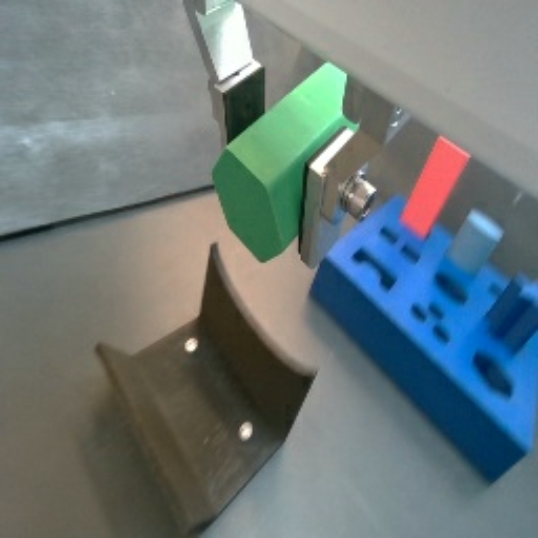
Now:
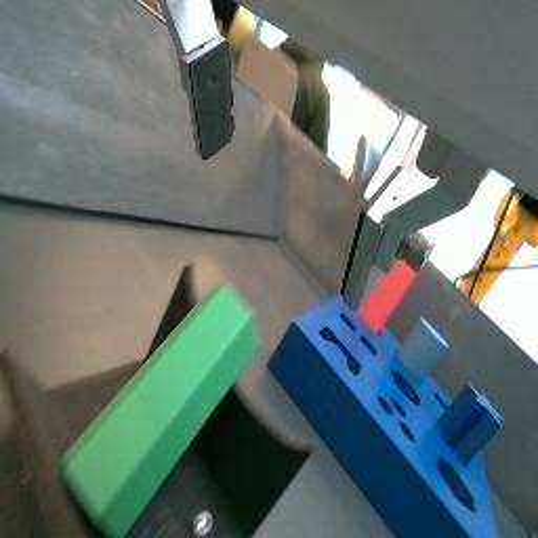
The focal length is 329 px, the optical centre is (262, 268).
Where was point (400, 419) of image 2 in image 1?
[435, 323]
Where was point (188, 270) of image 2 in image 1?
[214, 246]
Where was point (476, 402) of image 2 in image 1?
[519, 297]
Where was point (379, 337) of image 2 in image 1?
[426, 240]
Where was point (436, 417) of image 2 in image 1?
[484, 310]
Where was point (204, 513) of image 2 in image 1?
[246, 424]
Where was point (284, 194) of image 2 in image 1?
hidden
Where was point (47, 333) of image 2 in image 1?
[128, 313]
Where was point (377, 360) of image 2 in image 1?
[418, 268]
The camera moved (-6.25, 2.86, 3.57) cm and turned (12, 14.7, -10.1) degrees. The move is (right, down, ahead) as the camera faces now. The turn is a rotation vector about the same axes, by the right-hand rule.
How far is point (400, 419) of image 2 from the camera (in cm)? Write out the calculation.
Same point in image 1: (435, 323)
Lens distortion: small, but non-square pixels can throw off triangulation
Depth ≈ 32.6 cm
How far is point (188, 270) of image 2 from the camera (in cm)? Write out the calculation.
Same point in image 1: (214, 246)
Lens distortion: small
Without the rotation = (214, 246) rotated by (-12, -14.7, 10.1) degrees = (121, 300)
Shift in x = 121 − 188 = -67 px
Pixels from centre = 121 − 262 = -141 px
Depth = (focal length × move right − pixels from centre × move ahead) / shift = (329 × (-6.25) − (-141) × 3.57) / (-67) = (-2056.25 − (-503.37)) / (-67) = -1552.88 / (-67) = 23.2 cm
